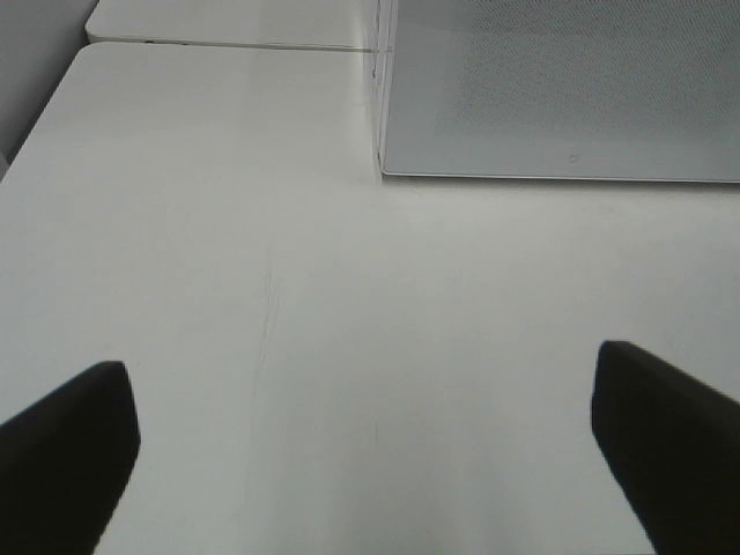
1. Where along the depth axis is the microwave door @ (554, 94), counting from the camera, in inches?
18.1 inches
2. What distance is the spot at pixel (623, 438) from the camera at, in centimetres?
11.1 centimetres
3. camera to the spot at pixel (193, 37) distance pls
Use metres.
0.706 metres
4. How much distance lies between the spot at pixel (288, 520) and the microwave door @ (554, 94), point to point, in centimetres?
36.7 centimetres
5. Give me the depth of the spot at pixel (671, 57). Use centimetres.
43.9 centimetres
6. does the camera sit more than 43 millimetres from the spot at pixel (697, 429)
yep
